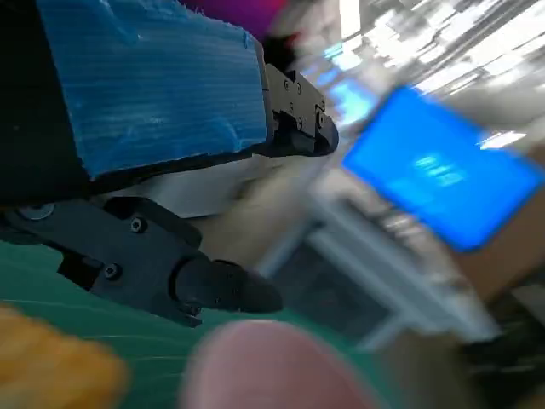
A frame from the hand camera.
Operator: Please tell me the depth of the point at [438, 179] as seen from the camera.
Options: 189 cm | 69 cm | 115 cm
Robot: 115 cm
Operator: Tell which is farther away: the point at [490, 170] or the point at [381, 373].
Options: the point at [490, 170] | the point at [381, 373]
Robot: the point at [490, 170]
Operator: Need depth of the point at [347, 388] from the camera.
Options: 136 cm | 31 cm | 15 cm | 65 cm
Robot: 31 cm
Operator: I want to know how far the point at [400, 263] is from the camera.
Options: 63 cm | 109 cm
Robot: 109 cm
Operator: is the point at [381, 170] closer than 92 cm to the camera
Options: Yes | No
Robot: No
